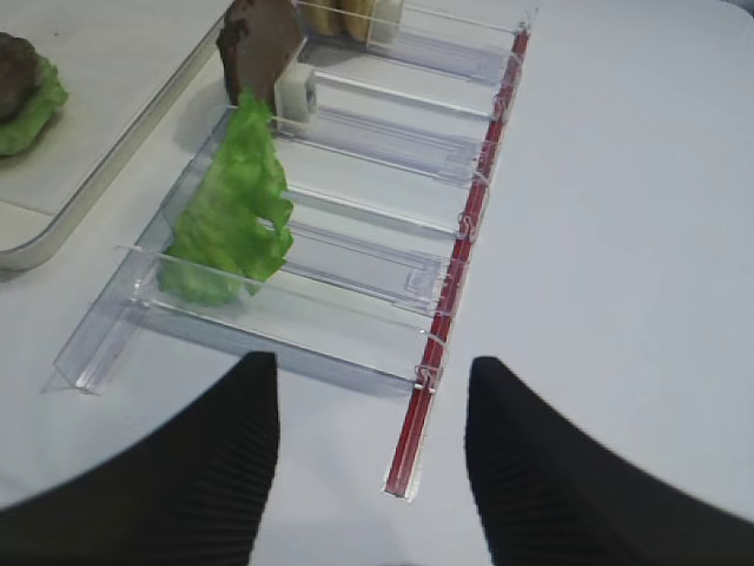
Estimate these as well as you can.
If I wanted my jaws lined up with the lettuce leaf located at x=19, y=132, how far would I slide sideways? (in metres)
left by 0.223m

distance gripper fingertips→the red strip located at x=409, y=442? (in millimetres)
181mm

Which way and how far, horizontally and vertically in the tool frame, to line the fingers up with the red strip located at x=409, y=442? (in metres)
right by 0.016m / down by 0.122m

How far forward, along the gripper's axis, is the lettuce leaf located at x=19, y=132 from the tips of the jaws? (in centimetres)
26.5cm

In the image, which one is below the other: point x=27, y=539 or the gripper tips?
point x=27, y=539

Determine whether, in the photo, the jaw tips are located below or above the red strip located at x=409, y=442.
above

